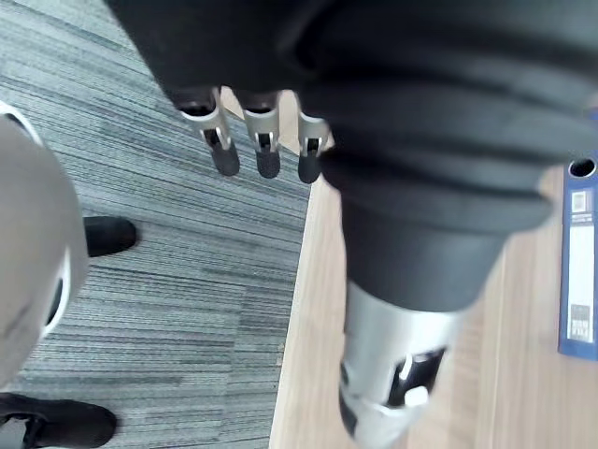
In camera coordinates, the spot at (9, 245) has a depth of 137mm.
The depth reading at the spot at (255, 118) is 122mm.
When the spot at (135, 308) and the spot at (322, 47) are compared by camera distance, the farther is the spot at (135, 308).
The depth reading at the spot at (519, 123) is 41mm.
